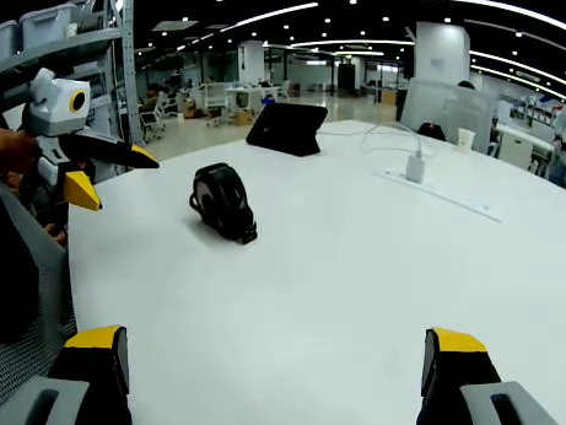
The tape measure at x=225, y=203 appears at a camera distance of 310 mm.
Judging by eye, the spot at x=89, y=345 is 74 mm from the camera.
The distance of the spot at x=275, y=210 from the tape measure at x=225, y=203 is about 103 mm.
Between the spot at x=107, y=269 and the spot at x=409, y=160, the one more in the foreground is the spot at x=107, y=269.
